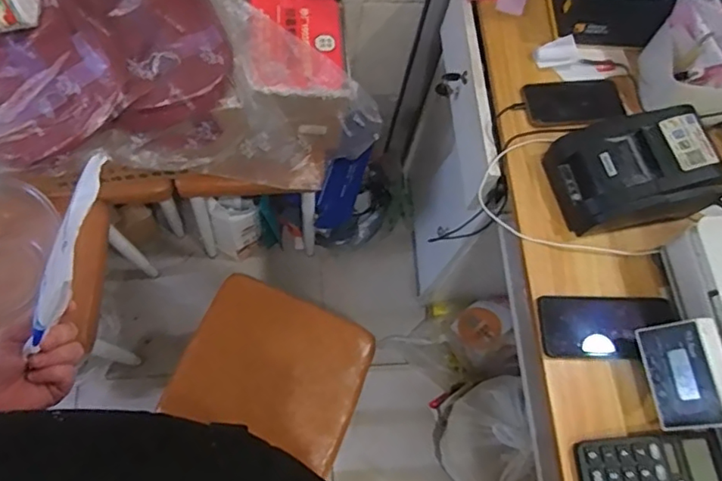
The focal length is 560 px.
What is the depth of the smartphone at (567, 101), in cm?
81.7
